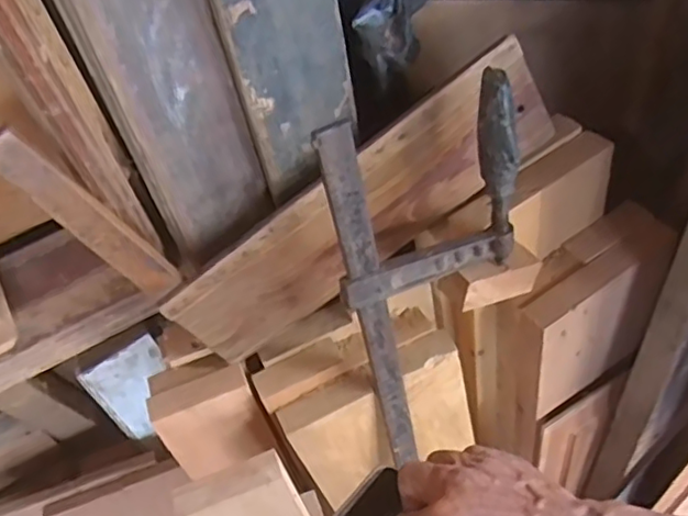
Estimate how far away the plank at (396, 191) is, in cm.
64.3
